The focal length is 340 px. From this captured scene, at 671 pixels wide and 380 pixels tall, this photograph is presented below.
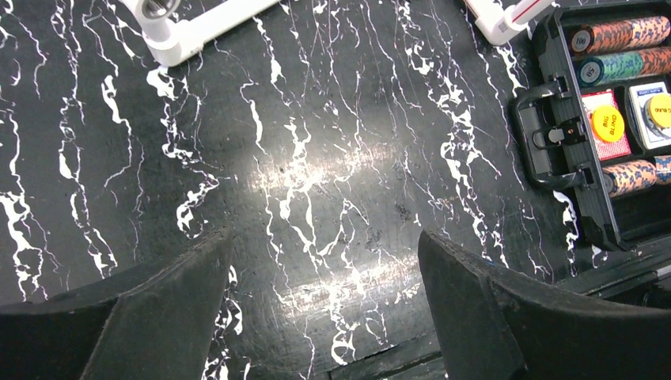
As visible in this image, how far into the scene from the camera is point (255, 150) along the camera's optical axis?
383mm

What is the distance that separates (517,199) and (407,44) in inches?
9.71

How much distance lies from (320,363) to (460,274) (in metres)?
0.320

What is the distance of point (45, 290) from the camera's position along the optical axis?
32.6 cm

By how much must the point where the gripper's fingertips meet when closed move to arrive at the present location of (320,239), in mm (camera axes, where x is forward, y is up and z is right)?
(238, -34, -8)

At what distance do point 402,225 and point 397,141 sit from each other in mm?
103

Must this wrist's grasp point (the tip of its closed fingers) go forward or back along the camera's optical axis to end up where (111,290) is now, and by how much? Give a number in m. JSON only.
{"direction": "back", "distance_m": 0.071}

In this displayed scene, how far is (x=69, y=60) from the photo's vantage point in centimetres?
35.2

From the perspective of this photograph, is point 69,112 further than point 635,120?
No

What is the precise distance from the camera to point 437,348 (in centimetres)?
41.1

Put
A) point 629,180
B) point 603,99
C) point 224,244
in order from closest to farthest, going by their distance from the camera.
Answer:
point 224,244
point 629,180
point 603,99

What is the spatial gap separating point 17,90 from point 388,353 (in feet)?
1.579

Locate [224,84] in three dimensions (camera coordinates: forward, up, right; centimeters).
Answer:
(38.3, 12.3, -11.8)

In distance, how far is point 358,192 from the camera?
0.403 m

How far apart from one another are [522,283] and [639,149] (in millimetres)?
553

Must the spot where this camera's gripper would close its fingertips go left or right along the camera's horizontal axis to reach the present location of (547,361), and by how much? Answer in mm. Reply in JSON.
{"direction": "right", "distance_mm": 42}

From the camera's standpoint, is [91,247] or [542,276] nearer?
[91,247]

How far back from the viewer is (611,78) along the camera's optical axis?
1.484ft

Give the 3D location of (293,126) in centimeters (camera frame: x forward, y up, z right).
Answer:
(39.5, 7.7, -4.1)

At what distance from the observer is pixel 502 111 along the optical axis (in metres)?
0.457

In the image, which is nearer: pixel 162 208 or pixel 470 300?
pixel 470 300

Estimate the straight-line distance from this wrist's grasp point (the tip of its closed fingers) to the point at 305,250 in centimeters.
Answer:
23.9

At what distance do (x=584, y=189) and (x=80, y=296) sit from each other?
1.739ft

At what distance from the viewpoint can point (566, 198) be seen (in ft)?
1.524

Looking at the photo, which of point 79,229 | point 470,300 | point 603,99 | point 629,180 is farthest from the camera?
point 603,99

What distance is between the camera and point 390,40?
434 mm

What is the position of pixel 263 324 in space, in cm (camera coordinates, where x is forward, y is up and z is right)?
(36.5, -14.1, -7.1)
